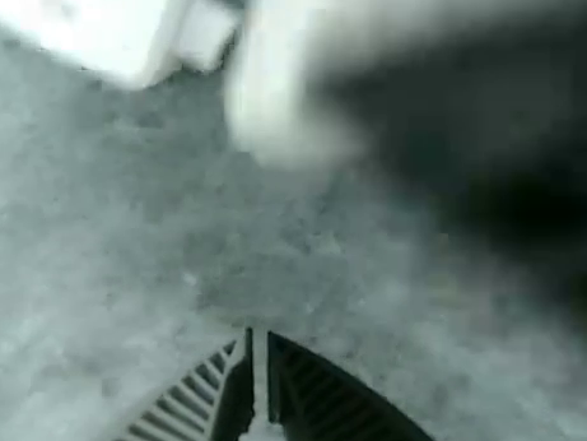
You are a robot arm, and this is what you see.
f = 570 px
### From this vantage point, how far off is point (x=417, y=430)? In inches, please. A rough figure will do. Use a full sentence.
Measured from the camera, point (x=417, y=430) is 3 in away.

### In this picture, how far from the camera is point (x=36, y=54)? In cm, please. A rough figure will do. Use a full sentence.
The camera sees point (x=36, y=54) at a depth of 12 cm.

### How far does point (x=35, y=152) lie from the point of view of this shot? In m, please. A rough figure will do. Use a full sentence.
Point (x=35, y=152) has a depth from the camera of 0.13 m.

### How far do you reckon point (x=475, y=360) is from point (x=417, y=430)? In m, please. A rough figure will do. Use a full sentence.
From point (x=475, y=360) to point (x=417, y=430) it is 0.04 m.

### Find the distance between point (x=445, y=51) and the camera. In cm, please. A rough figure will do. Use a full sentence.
Relative to the camera, point (x=445, y=51) sits at a depth of 11 cm.

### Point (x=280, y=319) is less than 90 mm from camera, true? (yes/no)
no

